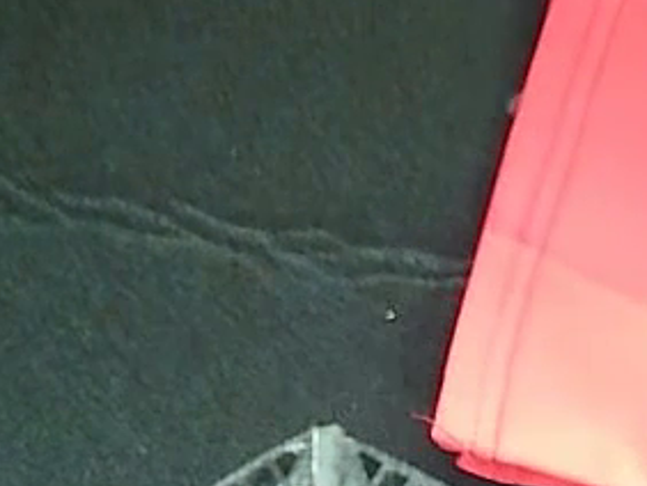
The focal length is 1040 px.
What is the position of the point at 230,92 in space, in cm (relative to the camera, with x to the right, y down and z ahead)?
(-3.0, -5.0, 35.7)

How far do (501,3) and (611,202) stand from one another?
7.2 cm

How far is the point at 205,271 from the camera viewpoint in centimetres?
36.1

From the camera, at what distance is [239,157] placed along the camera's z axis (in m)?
0.356

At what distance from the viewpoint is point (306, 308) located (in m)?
0.346

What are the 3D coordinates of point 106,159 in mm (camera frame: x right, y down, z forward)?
(-75, -29, 377)

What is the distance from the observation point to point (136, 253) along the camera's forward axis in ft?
1.220

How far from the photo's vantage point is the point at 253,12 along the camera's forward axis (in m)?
0.354

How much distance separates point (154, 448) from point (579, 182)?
0.175 metres

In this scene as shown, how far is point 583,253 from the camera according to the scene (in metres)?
0.292

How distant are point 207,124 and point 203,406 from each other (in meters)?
0.096

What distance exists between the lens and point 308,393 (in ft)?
1.130

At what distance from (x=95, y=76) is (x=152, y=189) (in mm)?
45

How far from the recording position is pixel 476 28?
1.059ft

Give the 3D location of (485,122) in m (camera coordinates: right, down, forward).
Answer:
(0.050, -0.037, 0.322)

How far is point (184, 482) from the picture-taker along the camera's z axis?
1.165 ft

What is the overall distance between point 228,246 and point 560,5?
0.441ft
